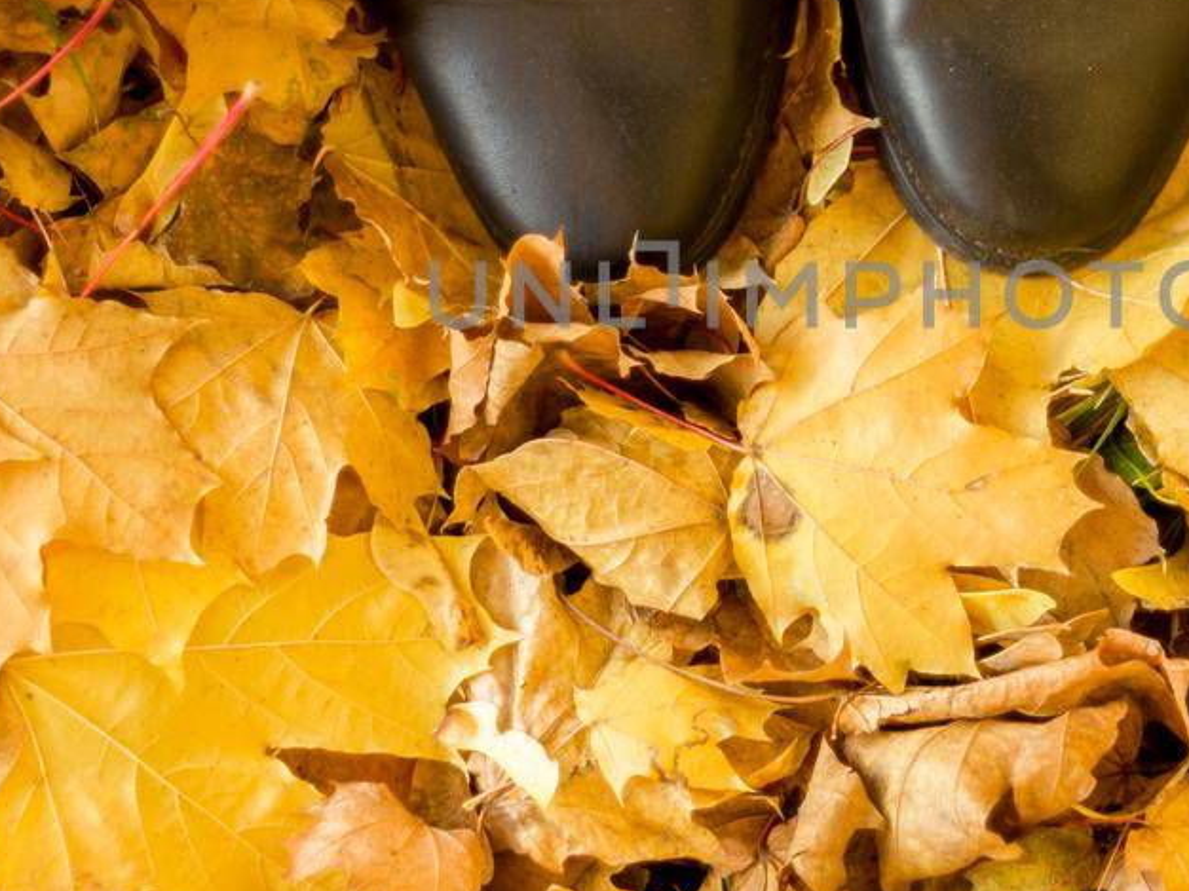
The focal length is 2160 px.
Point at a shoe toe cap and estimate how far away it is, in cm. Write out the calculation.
Position in the image: (595, 88)
Edge pixels: (396, 48), (768, 114)
Apparent span = √((768 - 396)² + (114 - 48)²) = 378 px
Actual span ≈ 9.5 cm
Depth = focal length · actual span / apparent span = 2160 · 9.5 / 378 = 54.3 cm
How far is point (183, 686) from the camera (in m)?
0.547
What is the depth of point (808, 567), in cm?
54.2
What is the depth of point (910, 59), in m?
0.541
